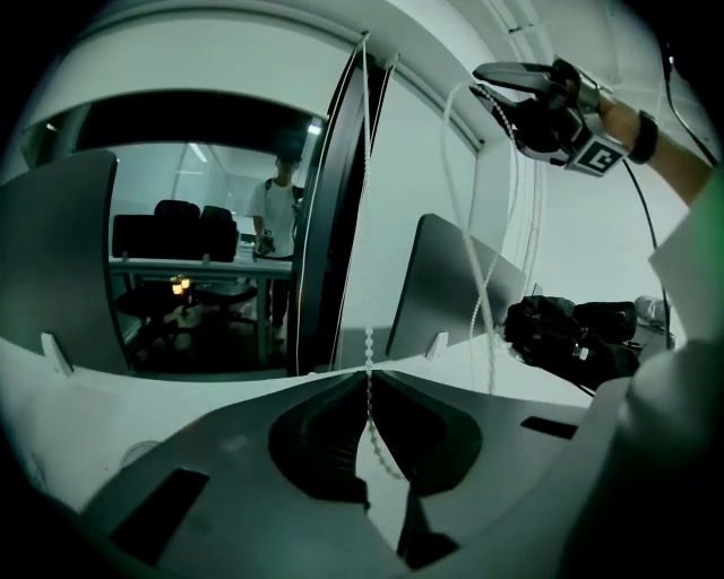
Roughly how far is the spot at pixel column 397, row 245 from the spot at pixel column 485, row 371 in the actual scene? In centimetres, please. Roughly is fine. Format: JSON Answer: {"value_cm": 48}
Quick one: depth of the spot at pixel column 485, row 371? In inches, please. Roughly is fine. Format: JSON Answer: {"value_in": 12}
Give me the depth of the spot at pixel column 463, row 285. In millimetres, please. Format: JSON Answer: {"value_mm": 309}
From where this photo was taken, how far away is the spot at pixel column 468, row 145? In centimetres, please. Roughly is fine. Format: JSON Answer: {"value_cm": 70}
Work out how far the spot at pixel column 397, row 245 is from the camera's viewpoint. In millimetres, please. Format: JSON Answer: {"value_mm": 614}
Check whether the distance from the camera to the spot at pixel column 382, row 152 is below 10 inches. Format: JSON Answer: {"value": false}
